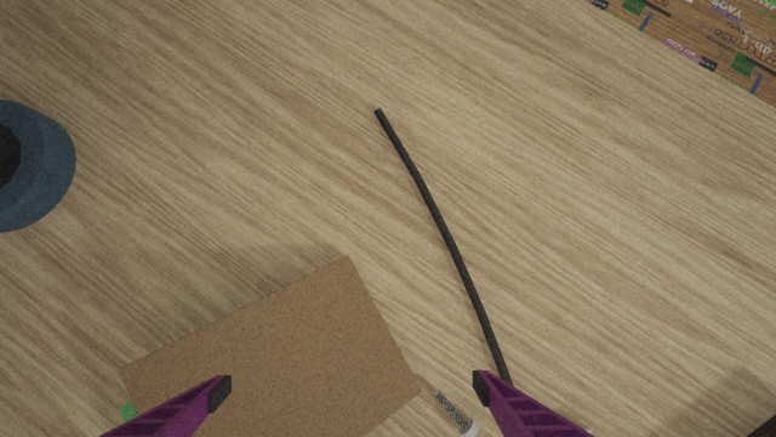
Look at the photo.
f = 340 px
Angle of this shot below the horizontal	78 degrees
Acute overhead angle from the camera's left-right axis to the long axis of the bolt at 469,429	47 degrees
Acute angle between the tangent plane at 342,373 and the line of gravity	71 degrees
